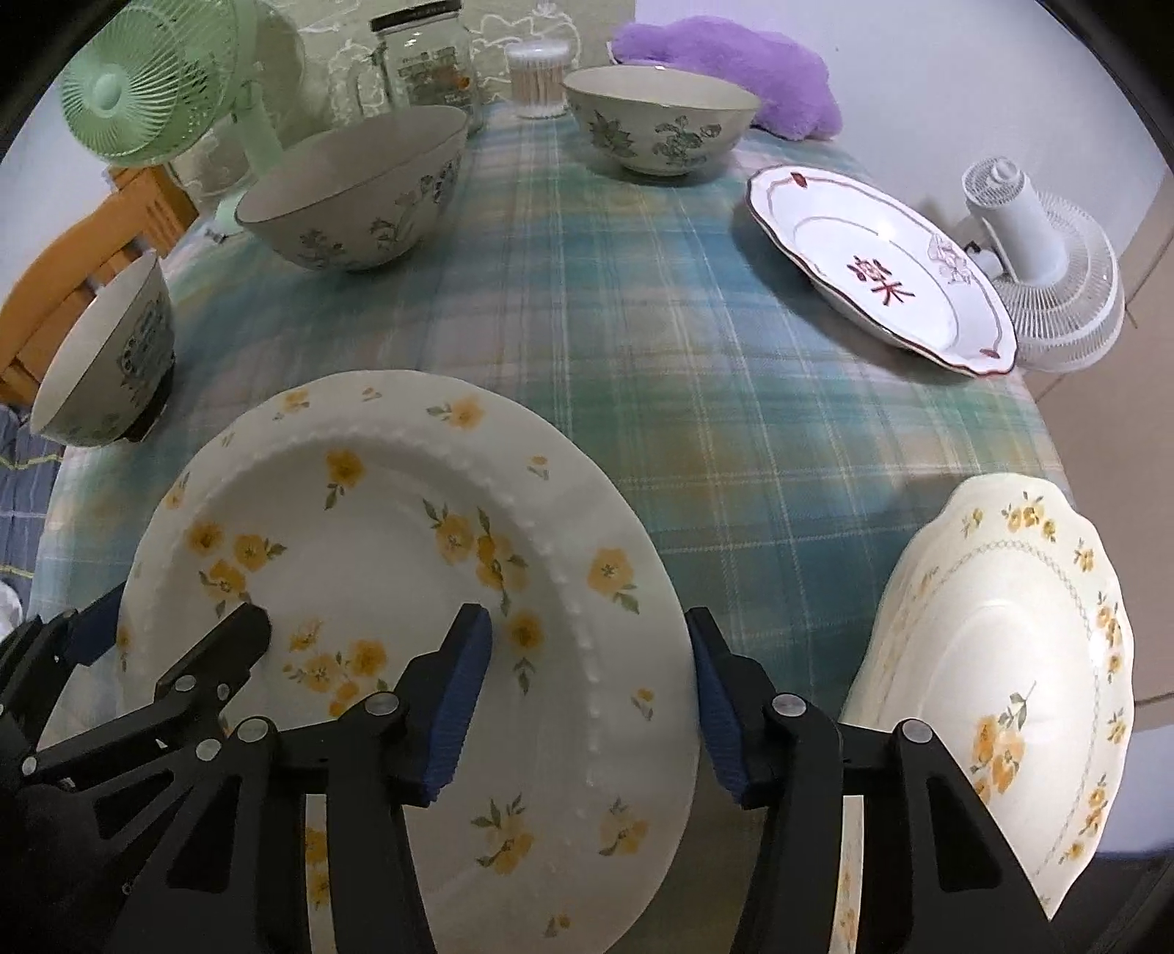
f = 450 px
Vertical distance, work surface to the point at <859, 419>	0 millimetres
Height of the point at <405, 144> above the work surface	52 millimetres
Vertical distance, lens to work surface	139 millimetres
